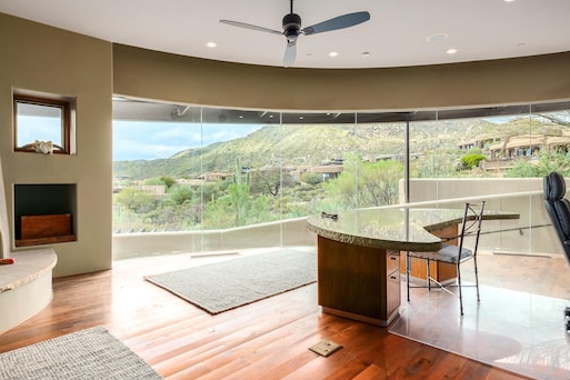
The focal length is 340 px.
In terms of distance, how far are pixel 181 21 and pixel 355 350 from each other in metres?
3.65

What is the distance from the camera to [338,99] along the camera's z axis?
5.88 meters

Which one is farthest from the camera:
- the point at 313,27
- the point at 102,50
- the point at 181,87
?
the point at 181,87

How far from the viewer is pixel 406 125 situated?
6.18m

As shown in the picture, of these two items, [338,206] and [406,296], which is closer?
[406,296]

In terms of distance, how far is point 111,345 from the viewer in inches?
98.0

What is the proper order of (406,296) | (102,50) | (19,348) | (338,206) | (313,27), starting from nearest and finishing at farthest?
(19,348)
(313,27)
(406,296)
(102,50)
(338,206)

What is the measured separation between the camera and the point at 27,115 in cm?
400

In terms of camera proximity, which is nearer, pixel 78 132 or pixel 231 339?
pixel 231 339

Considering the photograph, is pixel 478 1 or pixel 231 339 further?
pixel 478 1

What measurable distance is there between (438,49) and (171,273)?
464cm

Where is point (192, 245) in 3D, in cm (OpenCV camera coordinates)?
(-149, 88, 549)

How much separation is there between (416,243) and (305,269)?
2.58 m

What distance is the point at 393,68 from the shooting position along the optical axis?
5.77 m

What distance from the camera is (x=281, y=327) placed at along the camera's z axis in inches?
113

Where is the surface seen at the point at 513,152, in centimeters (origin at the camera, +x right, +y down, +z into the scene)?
(364, -60, 562)

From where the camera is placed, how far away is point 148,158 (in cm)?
510

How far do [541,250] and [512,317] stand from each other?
317cm

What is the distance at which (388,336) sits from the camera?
270 centimetres

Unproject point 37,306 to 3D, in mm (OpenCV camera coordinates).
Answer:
(-2264, 1058, 3062)

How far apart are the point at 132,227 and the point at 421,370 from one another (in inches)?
166

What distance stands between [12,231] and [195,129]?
272cm

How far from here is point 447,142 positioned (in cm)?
598
